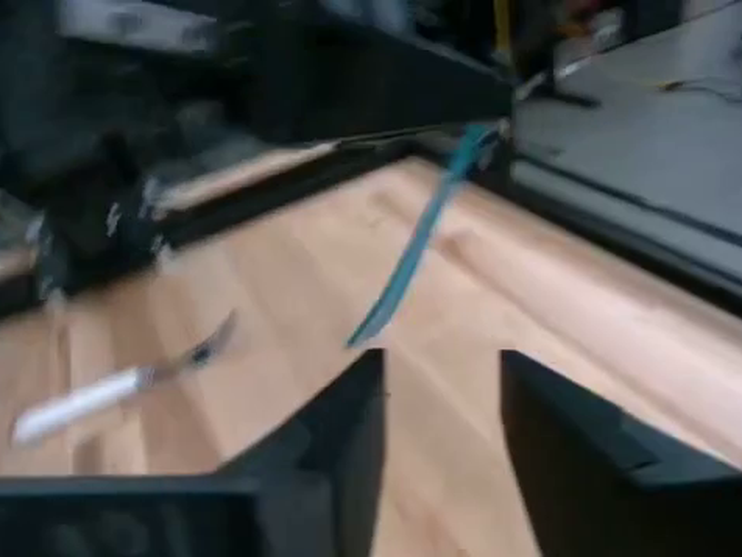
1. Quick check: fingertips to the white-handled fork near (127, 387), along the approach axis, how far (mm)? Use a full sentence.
Ignoring sideways offset, the white-handled fork near (127, 387) is ahead of the fingertips along the gripper's axis by 224 millimeters.
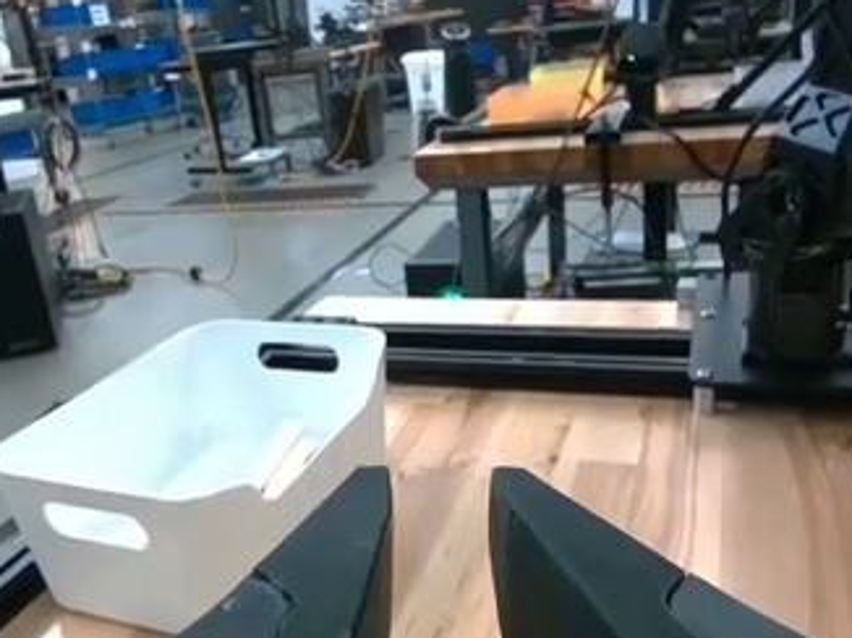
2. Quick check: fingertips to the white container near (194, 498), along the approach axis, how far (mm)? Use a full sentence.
Ignoring sideways offset, the white container near (194, 498) is ahead of the fingertips along the gripper's axis by 210 millimeters.
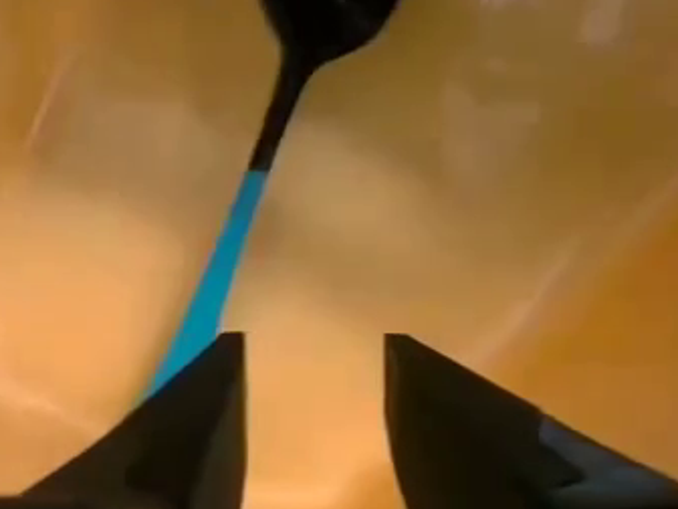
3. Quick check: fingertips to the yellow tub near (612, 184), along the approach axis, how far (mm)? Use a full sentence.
Ignoring sideways offset, the yellow tub near (612, 184) is ahead of the fingertips along the gripper's axis by 33 millimeters.
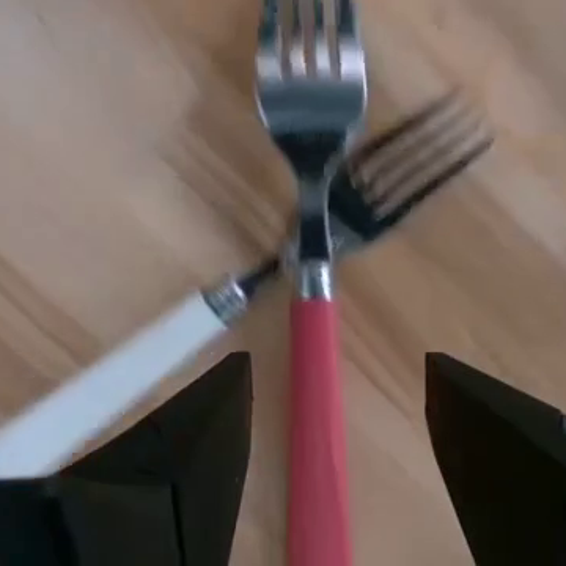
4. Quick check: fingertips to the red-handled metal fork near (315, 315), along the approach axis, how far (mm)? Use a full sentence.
Ignoring sideways offset, the red-handled metal fork near (315, 315) is ahead of the fingertips along the gripper's axis by 34 millimeters.
